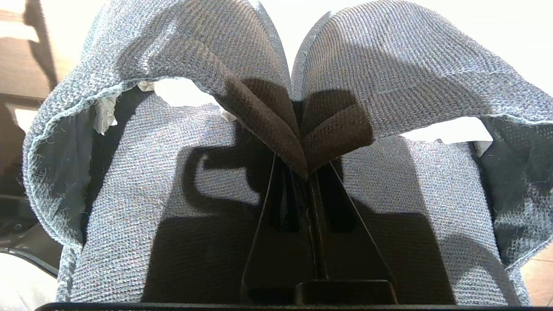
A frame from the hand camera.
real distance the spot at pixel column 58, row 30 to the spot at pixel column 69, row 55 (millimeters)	33
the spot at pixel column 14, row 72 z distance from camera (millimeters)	407
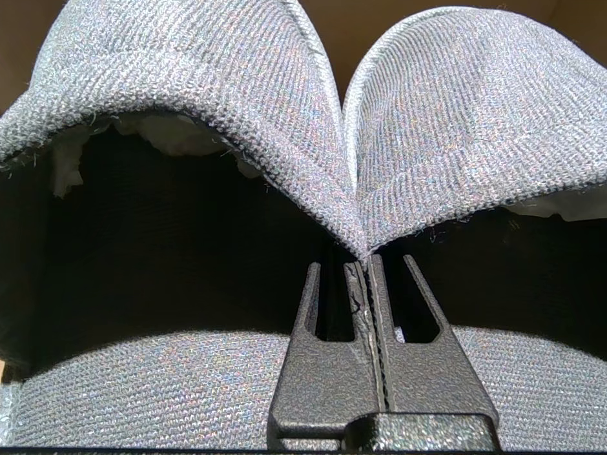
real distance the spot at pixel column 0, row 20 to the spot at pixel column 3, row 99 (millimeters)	134
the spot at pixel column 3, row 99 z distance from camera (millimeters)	769
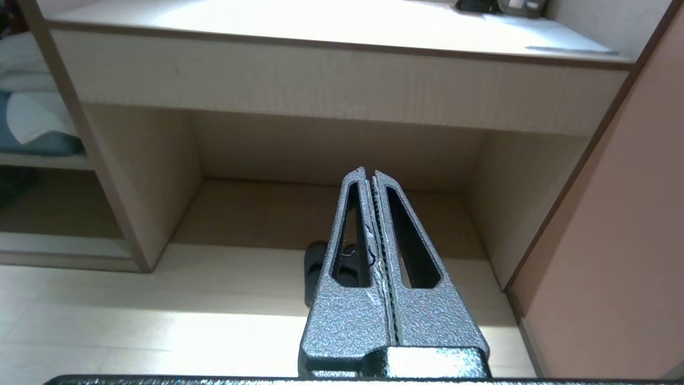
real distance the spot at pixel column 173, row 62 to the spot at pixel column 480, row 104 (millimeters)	630
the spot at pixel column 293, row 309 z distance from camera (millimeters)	1052
